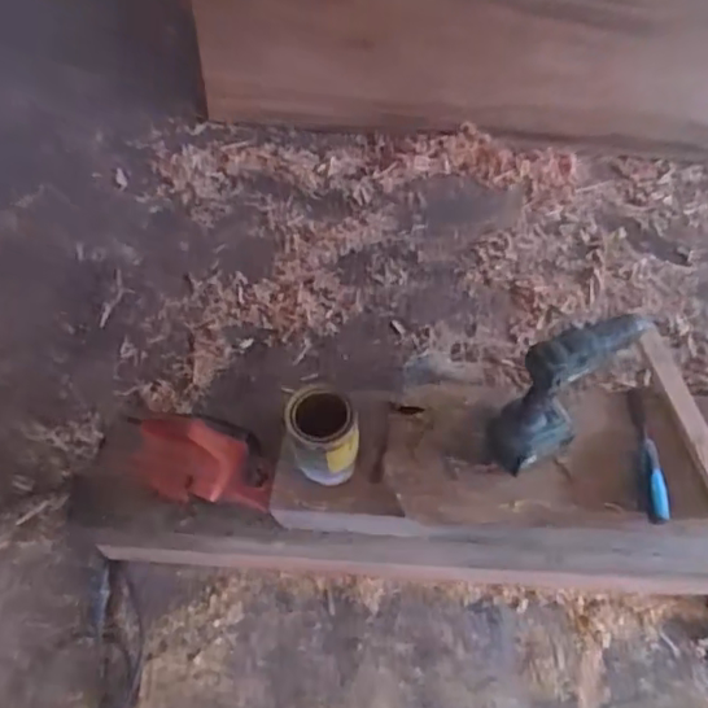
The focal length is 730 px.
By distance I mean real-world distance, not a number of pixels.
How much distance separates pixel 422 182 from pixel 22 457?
1183mm

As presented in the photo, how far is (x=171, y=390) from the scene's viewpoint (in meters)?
1.594

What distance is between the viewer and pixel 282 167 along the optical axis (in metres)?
1.970

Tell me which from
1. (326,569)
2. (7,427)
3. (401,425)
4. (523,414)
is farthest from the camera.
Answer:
(7,427)

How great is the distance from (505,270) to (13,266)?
3.778 ft

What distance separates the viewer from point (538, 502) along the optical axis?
3.472ft

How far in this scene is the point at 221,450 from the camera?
117.9cm

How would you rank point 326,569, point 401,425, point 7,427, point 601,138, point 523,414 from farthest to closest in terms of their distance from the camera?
point 601,138 → point 7,427 → point 326,569 → point 401,425 → point 523,414

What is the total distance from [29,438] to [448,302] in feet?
3.134

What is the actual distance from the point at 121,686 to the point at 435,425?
2.350 feet

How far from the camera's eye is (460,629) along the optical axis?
129.1cm

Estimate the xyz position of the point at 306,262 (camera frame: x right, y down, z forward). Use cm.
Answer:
(-11.7, -22.5, 180.5)

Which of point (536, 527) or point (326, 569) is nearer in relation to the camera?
point (536, 527)

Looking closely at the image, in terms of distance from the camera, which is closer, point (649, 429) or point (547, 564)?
point (649, 429)

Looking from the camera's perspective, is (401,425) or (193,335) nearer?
(401,425)

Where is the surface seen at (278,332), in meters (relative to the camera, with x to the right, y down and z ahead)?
(-0.174, -0.049, 1.680)

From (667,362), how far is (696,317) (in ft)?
1.602

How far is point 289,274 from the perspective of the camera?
1795mm

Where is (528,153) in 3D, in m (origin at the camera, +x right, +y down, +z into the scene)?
(0.443, -0.508, 1.857)

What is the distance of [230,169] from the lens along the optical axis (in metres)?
1.960

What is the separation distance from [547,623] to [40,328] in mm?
1249

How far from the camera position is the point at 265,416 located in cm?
151.1

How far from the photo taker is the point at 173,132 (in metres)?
2.050
